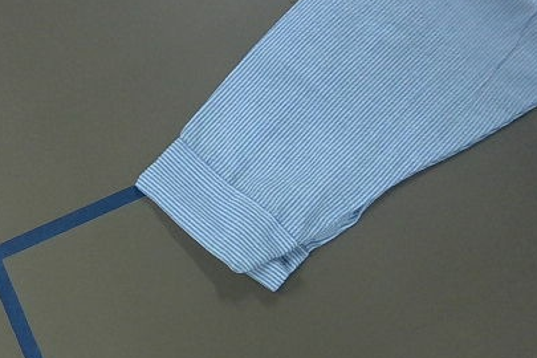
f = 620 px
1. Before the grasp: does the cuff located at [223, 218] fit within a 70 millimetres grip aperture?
yep
